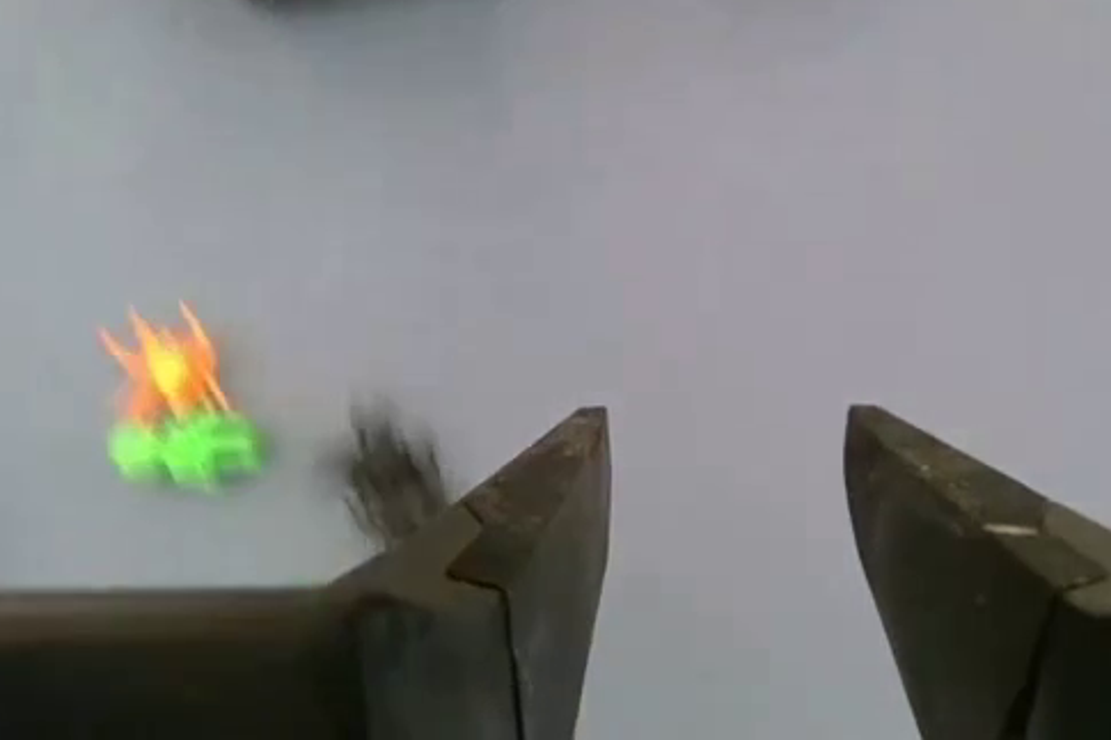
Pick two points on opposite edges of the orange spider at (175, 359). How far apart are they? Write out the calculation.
Actual size ≈ 2.5 cm
Edge pixels: (126, 372), (213, 351)
Size in pixels = √((213 - 126)² + (372 - 351)²) = 89 px
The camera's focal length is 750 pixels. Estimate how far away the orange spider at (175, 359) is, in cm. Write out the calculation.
Depth = focal length · actual size / size in pixels = 750 · 2.5 / 89 = 21.1 cm
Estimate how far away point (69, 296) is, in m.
0.218
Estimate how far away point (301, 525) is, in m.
0.196
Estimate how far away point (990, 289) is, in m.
0.222
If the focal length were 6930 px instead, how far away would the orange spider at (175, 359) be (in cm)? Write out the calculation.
Depth = focal length · actual size / size in pixels = 6930 · 2.5 / 89 = 194.7 cm
